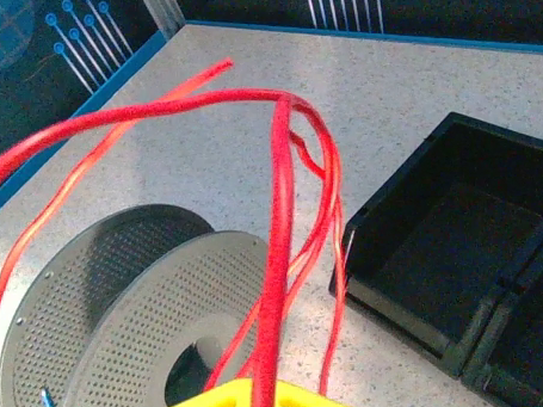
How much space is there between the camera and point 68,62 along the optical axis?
2.544 feet

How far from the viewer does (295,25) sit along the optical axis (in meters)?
0.753

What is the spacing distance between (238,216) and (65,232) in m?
0.247

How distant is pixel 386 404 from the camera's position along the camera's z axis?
349mm

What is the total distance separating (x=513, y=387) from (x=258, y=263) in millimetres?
181

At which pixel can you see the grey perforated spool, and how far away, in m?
(130, 320), 0.237 m

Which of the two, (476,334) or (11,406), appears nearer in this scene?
(11,406)

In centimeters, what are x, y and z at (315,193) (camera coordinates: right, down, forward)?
(4.7, -1.0, 50.4)

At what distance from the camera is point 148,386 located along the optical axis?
0.265 meters

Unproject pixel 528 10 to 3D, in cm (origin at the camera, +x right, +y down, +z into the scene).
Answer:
(28.4, -21.4, 53.8)

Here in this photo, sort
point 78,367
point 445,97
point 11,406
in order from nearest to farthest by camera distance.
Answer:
point 78,367 < point 11,406 < point 445,97

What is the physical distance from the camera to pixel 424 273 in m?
0.403

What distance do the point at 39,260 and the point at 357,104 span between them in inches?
17.44

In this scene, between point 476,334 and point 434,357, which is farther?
point 434,357

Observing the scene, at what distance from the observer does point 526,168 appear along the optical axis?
14.95 inches

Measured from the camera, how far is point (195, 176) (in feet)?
1.923

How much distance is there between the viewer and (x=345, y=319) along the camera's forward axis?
0.403 m

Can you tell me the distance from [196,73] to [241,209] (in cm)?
31.3
